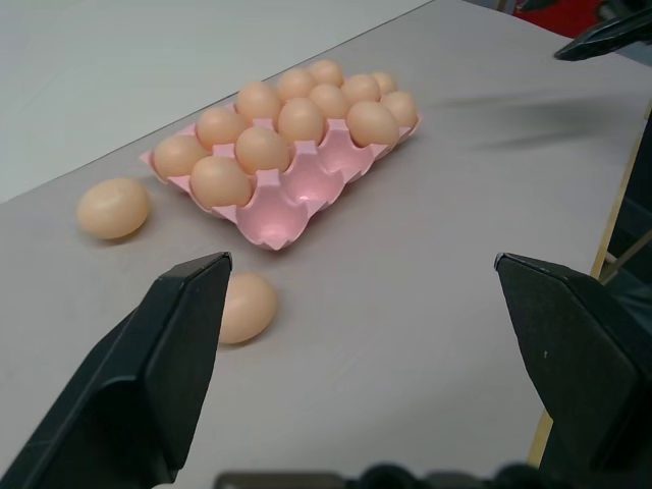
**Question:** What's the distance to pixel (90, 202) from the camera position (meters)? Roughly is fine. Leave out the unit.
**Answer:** 0.26

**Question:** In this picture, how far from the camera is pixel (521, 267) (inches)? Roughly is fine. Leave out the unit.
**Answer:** 4

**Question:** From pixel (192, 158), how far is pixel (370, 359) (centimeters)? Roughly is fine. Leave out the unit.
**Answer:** 19

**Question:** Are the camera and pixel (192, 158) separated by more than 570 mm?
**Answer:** No

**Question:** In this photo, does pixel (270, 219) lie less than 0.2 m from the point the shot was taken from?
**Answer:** No

